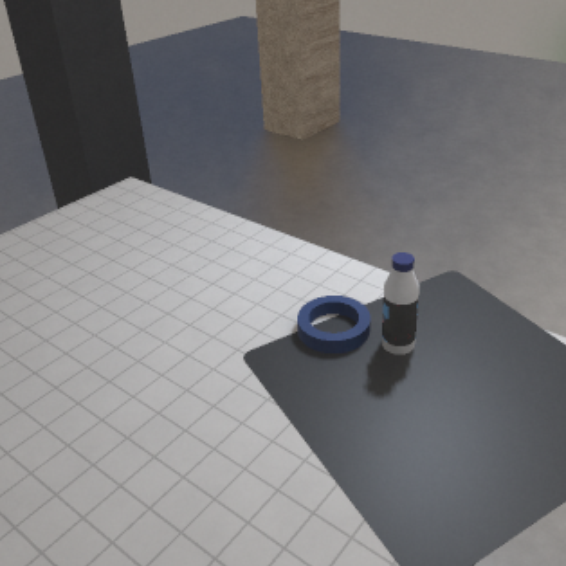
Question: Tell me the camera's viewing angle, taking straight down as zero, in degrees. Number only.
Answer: 55

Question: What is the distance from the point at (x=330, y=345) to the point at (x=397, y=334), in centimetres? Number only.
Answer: 9.7

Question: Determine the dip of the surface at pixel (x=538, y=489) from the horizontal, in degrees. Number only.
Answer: 0

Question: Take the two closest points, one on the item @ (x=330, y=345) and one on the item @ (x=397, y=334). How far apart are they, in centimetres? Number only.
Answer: 2.1

